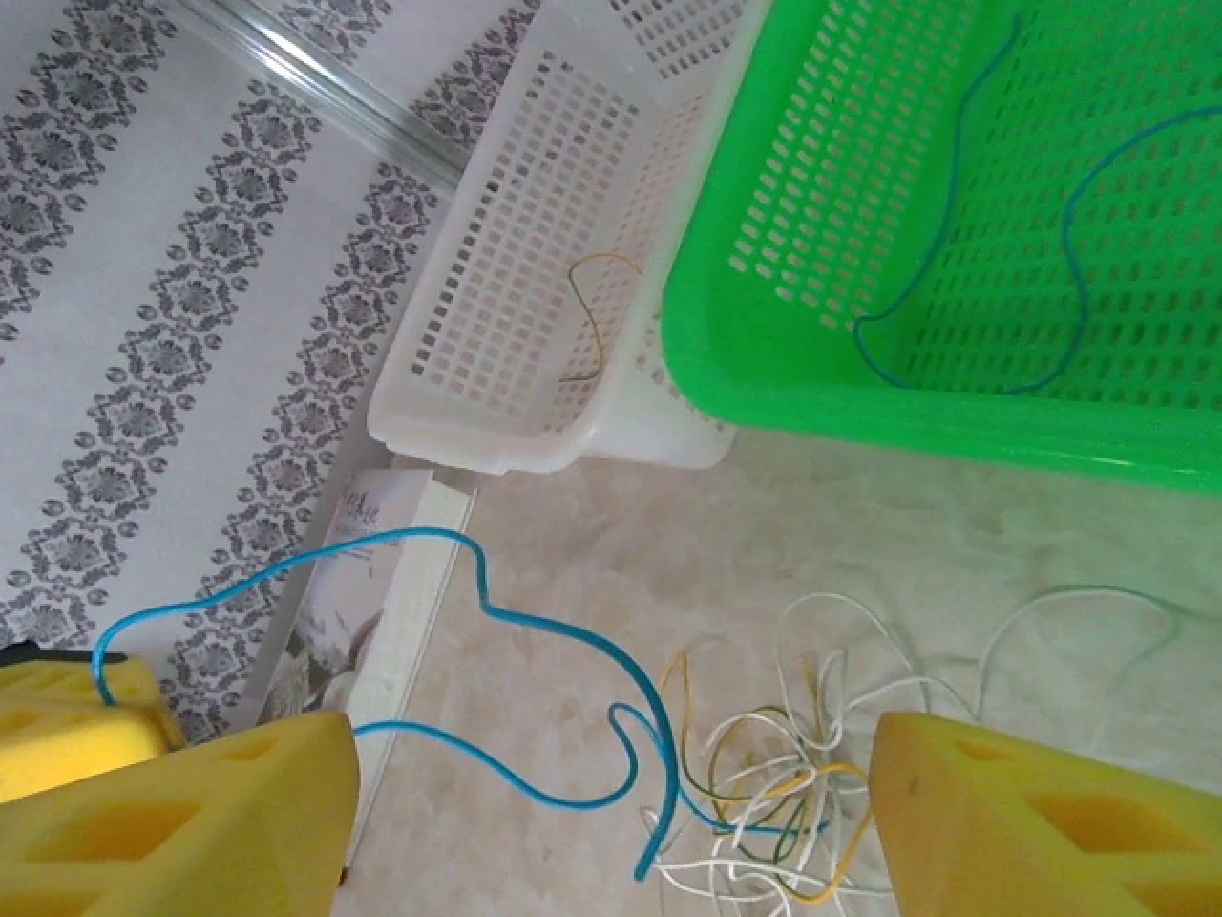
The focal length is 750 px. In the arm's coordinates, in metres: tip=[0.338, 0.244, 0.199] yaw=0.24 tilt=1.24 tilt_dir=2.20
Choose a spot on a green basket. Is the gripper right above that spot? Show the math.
Green basket: at (821, 209)
Going straight down, the gripper lands at: (1143, 874)
Gap right in the picture ≈ -0.010 m
Gap up in the picture ≈ 0.233 m
Picture right, in the arm's axes = (cos(yaw), sin(yaw)) = (cos(0.24), sin(0.24)) = (0.971, 0.238)
Picture up, in the arm's axes = (-sin(yaw), cos(yaw)) = (-0.238, 0.971)
Move = gap right × picture right + gap up × picture up = -0.010 × (0.971, 0.238) + 0.233 × (-0.238, 0.971) = (-0.065, 0.224) m
Target = tip + move = (0.338, 0.244) + (-0.065, 0.224) = (0.273, 0.468) m
Length of the move = √((-0.065)² + 0.224²) = 0.233 m
Lined up (within 0.02 m)? 0.233 ≥ 0.02, so no
